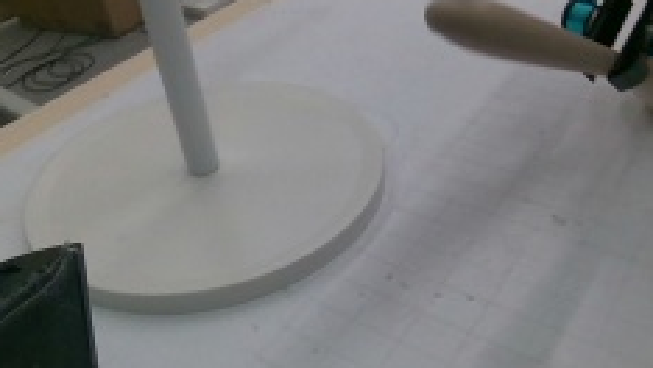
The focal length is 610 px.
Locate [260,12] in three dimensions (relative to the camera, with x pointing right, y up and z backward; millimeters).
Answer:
(-62, 161, -589)

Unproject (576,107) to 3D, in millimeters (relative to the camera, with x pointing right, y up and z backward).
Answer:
(164, 50, -405)

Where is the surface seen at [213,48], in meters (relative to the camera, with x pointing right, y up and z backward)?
(-0.097, 0.114, -0.527)

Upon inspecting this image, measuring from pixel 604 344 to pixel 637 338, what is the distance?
1.5 centimetres

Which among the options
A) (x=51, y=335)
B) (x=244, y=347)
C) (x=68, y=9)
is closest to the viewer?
(x=51, y=335)

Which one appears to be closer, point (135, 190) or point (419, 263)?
point (419, 263)

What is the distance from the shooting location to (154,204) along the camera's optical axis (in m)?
0.339

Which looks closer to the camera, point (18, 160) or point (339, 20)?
point (18, 160)

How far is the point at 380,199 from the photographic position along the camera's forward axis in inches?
13.35

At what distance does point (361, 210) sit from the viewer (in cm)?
32.0

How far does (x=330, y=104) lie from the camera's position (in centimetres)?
41.1

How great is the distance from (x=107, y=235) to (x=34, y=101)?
5.919 feet

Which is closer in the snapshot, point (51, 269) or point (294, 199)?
point (51, 269)

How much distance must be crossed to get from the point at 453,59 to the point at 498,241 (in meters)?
0.207

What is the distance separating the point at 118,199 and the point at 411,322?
0.599 ft

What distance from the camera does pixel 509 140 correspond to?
0.379 meters

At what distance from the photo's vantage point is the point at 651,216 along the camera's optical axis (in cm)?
31.2

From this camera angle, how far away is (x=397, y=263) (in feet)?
0.985

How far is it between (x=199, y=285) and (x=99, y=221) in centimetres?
8.5

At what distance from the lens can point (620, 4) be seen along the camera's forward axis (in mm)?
287

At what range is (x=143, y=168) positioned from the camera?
0.369m

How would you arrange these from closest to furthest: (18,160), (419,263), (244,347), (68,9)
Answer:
(244,347) < (419,263) < (18,160) < (68,9)

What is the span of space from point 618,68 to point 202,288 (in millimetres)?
215
